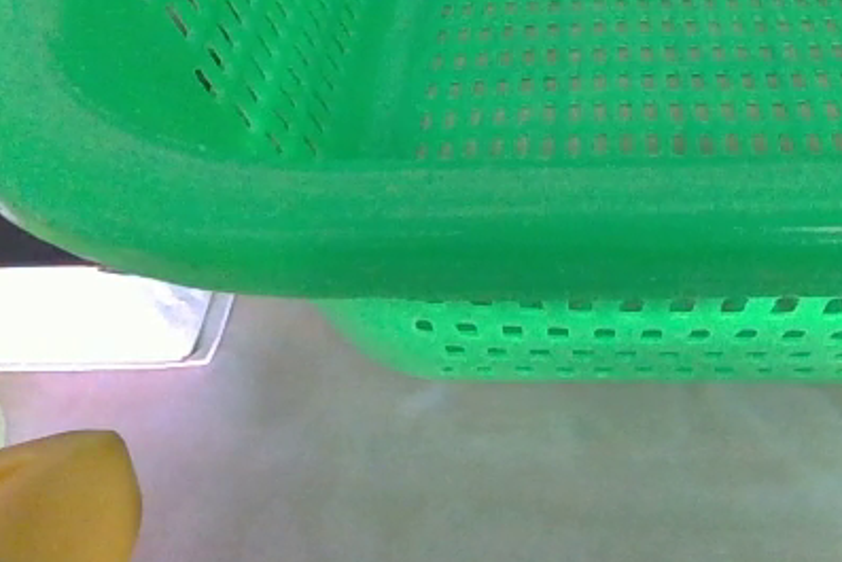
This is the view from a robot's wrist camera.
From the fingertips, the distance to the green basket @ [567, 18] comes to 173 mm.
